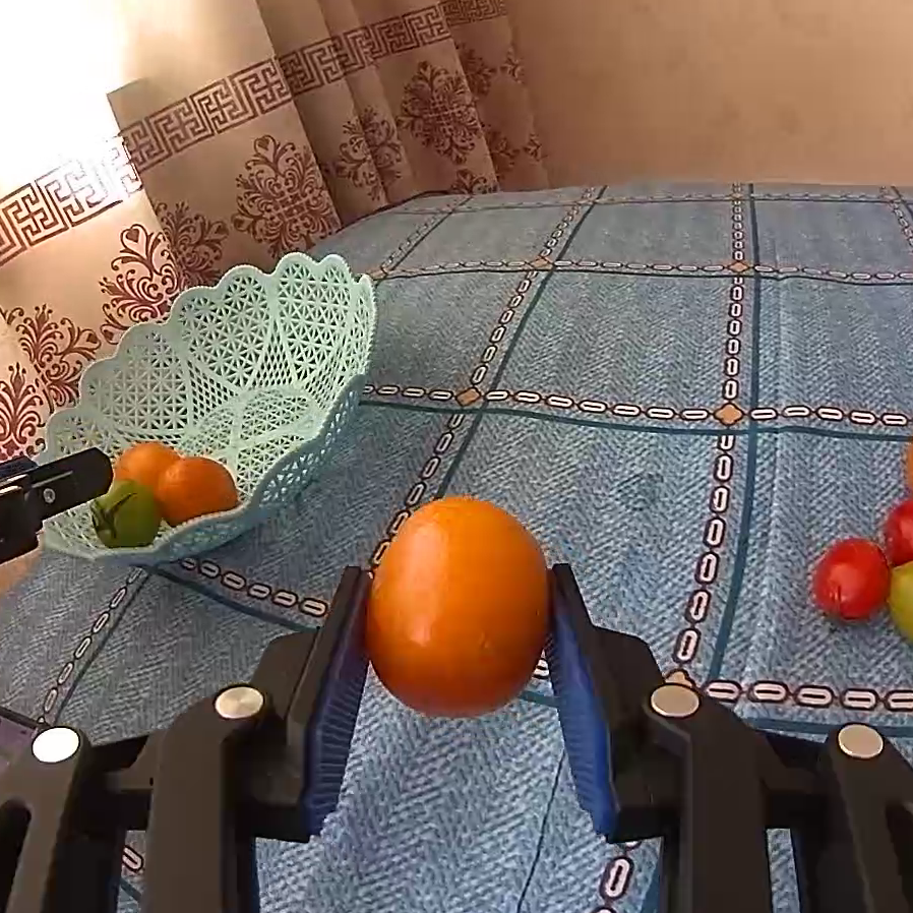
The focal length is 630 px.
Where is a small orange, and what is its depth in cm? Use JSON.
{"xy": [460, 586], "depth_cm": 9.8}
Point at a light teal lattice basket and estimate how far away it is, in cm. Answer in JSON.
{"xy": [250, 374], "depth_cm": 37.6}
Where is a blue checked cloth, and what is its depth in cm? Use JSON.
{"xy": [691, 383], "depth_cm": 28.0}
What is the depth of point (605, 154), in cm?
105.3
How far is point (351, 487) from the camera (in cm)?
28.8
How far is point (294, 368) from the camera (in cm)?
36.4
